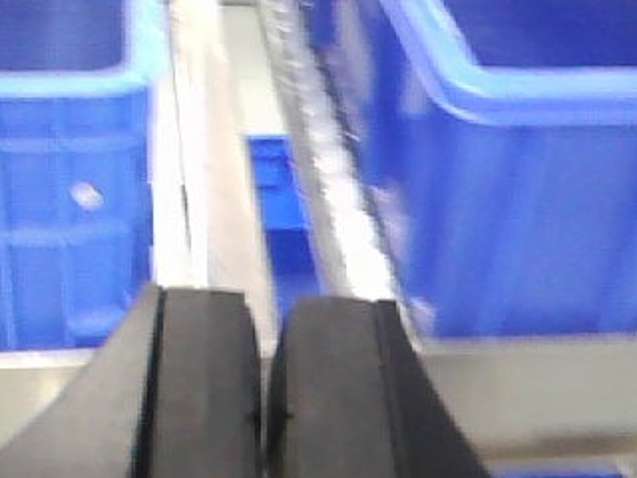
Query: Compared to the spot at pixel (423,431), how much farther from the lens is the roller lane located at (299,108)? Tell me briefly.
Result: Around 613 millimetres deeper.
Query: Give me the depth of the spot at pixel (42,144). Tell me briefly.
Result: Maybe 406 millimetres.
Query: Does the spot at pixel (415,419) fall at a range of less than 200 millimetres from the camera? Reply YES or NO.
Result: YES
